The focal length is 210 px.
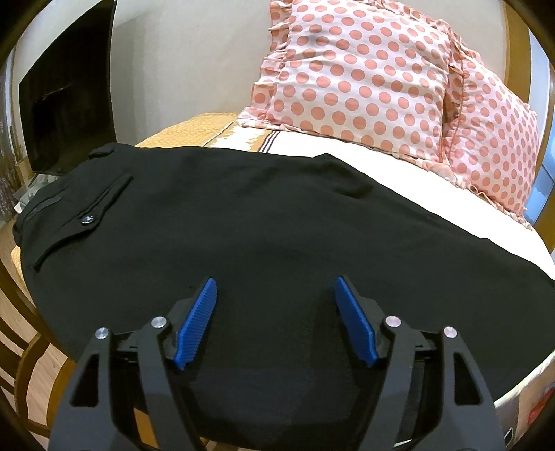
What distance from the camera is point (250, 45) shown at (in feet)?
1.36

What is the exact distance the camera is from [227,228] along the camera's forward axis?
0.468 ft

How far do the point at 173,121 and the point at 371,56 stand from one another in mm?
605

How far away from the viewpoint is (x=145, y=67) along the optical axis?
46.4cm

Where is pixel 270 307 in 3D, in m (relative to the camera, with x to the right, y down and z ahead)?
(-0.004, 0.043, 0.108)

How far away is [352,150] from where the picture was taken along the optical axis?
0.36 meters

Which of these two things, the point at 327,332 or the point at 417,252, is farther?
the point at 417,252

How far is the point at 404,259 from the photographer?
14.1 centimetres

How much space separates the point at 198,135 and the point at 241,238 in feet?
0.99

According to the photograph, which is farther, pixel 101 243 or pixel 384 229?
pixel 384 229

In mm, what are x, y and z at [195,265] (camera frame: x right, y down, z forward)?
(-48, 23, 119)

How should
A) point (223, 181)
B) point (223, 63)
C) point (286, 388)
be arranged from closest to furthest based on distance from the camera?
1. point (286, 388)
2. point (223, 181)
3. point (223, 63)

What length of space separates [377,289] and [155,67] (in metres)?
0.80

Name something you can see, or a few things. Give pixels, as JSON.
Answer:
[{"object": "dark television", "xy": [66, 104]}, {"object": "buttoned back pocket", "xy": [87, 219]}]

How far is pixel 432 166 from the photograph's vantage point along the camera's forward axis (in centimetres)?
36.3

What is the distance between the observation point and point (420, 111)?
1.098 feet

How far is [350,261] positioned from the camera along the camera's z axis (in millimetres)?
135

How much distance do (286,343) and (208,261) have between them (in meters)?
0.07
